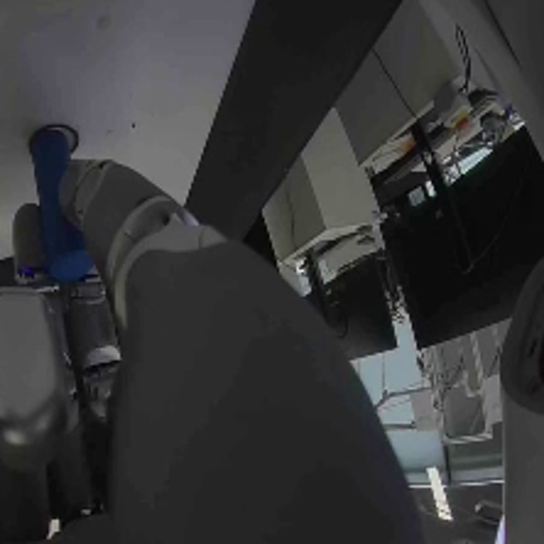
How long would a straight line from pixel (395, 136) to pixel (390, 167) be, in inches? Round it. 9 in
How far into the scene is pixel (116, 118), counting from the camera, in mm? 127 mm
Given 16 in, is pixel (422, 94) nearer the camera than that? no
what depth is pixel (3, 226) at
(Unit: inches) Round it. 6 in
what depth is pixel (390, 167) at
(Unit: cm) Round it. 116 cm
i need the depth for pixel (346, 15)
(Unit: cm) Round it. 15 cm
